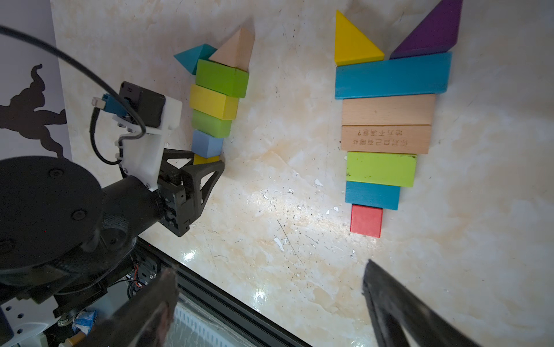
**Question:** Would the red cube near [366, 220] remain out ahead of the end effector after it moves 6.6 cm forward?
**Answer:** Yes.

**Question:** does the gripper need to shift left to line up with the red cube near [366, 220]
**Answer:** No.

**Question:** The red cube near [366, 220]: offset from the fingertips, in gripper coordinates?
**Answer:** 10.1 cm right, 5.3 cm down and 10.2 cm forward.

